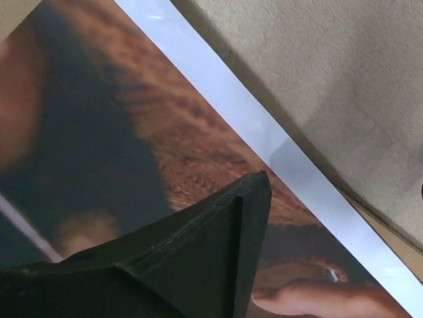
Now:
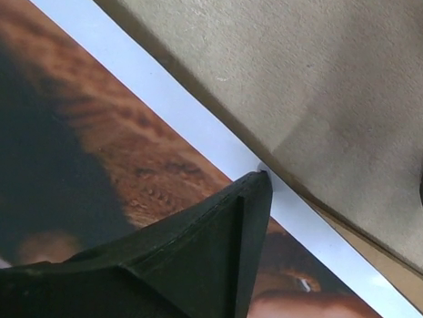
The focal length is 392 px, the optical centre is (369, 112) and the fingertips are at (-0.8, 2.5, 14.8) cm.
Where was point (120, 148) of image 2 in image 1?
[171, 136]
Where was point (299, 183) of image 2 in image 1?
[339, 177]
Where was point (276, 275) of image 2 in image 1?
[307, 265]
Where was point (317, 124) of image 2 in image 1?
[362, 121]
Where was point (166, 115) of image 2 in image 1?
[219, 107]
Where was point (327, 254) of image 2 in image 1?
[358, 247]
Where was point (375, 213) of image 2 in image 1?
[408, 208]
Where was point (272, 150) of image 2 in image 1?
[316, 144]
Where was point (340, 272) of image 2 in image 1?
[368, 265]
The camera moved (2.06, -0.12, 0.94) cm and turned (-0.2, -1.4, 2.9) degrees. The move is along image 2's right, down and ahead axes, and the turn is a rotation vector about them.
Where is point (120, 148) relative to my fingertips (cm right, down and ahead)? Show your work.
In image 1: (171, 136)
Lens distortion: small
With the camera's turn undone = (171, 136) rotated by (0.2, 1.4, -2.9) degrees = (184, 144)
Parallax in x = 184 - 120 = 64 px
Pixels from centre = 184 - 369 = -185 px
Depth = (focal length × move right - pixels from centre × move ahead) / parallax = (392 × 2.06 - (-185) × 0.94) / 64 = (807.52 - (-173.9)) / 64 = 981.42 / 64 = 15.3 cm
Right of the camera = (x - centre x) × depth / focal length = (120 - 369) × 15.3 / 392 = -9.7 cm
Down from the camera = (y - centre y) × depth / focal length = (148 - 112) × 15.3 / 392 = 1.4 cm
From the fingertips = (right, down, depth) - fingertips = (-9.7, 1.4, 15.3) - (-0.8, 2.5, 14.8) = (-8.9, -1.1, 0.5) cm
Between the fingers? no
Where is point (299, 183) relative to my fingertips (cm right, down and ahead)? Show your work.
In image 1: (339, 177)
Lens distortion: small
With the camera's turn undone = (339, 177) rotated by (0.2, 1.4, -2.9) degrees = (352, 177)
Parallax in x = 352 - 299 = 53 px
Pixels from centre = 352 - 369 = -17 px
Depth = (focal length × move right - pixels from centre × move ahead) / parallax = (392 × 2.06 - (-17) × 0.94) / 53 = (807.52 - (-15.98)) / 53 = 823.5 / 53 = 15.5 cm
Right of the camera = (x - centre x) × depth / focal length = (299 - 369) × 15.5 / 392 = -2.8 cm
Down from the camera = (y - centre y) × depth / focal length = (183 - 112) × 15.5 / 392 = 2.8 cm
From the fingertips = (right, down, depth) - fingertips = (-2.8, 2.8, 15.5) - (-0.8, 2.5, 14.8) = (-2.0, 0.3, 0.7) cm
Between the fingers? yes
